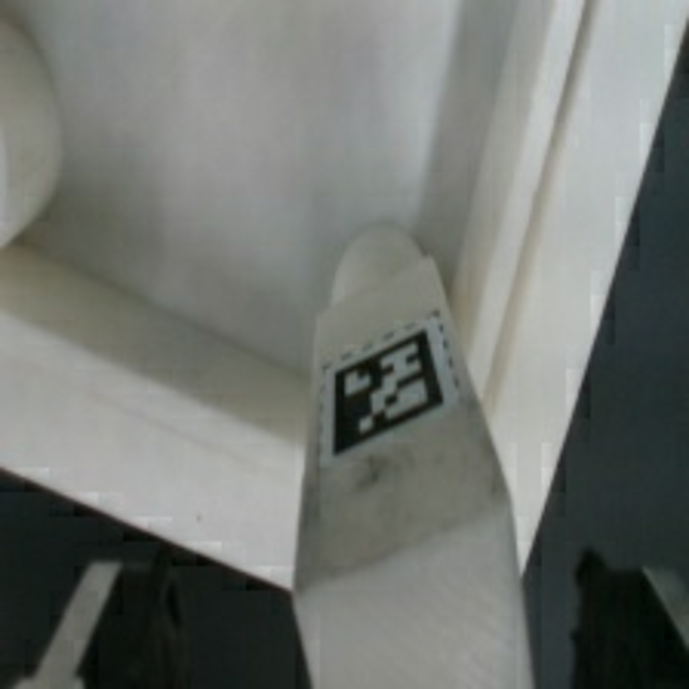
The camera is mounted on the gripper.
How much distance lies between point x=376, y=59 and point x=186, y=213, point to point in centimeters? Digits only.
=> 6.1
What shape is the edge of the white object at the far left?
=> Its visible edge is rounded.
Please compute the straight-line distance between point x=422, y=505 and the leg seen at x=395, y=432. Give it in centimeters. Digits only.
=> 1.4
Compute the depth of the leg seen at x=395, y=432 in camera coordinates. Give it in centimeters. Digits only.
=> 8.1
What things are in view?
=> A white piece with raised edges, a long pale piece with a printed marker, a rounded white object at the left, a dark surface, and dark gripper parts at the bottom corners.
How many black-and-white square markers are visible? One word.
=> One
